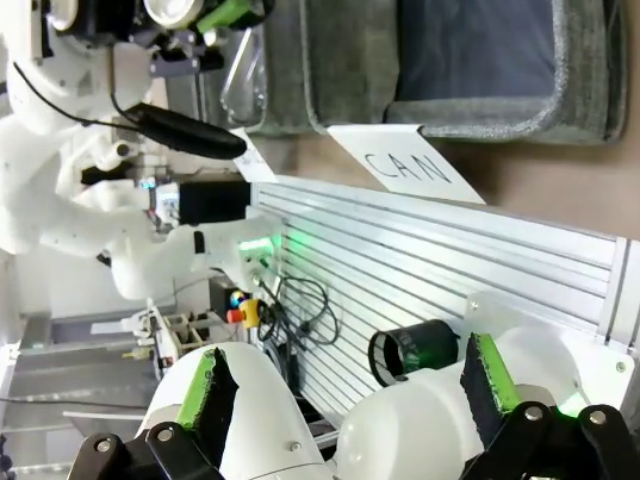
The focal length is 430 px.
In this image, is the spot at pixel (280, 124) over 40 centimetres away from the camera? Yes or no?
Yes
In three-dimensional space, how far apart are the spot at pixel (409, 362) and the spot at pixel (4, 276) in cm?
564.6 centimetres
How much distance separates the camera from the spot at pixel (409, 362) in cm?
47.7 centimetres
